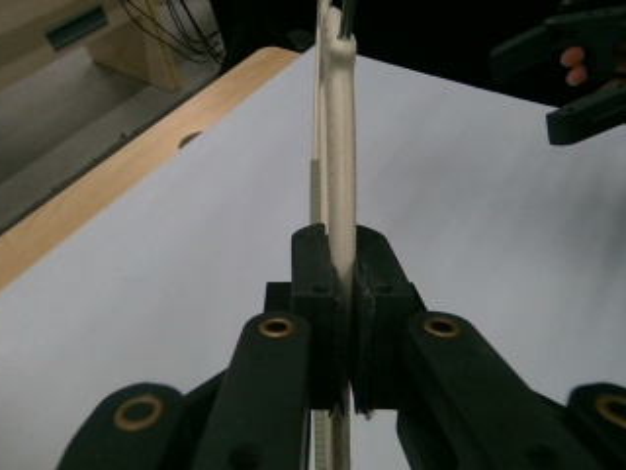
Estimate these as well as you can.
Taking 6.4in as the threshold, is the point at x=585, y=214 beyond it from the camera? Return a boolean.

True

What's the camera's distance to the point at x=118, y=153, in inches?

21.2in.

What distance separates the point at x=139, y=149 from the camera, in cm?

54.2cm.

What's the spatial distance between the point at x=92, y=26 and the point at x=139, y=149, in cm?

111.1cm.

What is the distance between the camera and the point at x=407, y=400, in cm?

7.4cm.

